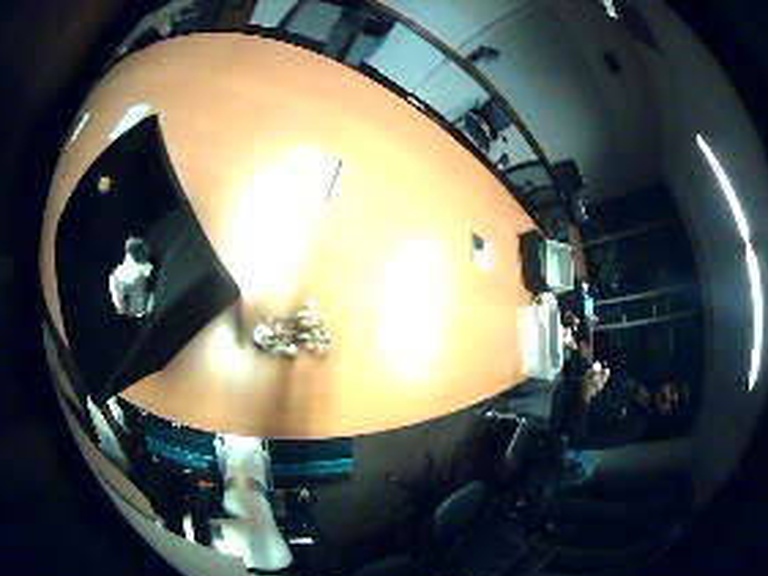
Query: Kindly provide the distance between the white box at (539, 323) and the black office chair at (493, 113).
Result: approximately 243.1 centimetres
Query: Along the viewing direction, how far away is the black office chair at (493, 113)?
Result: approximately 188.1 centimetres
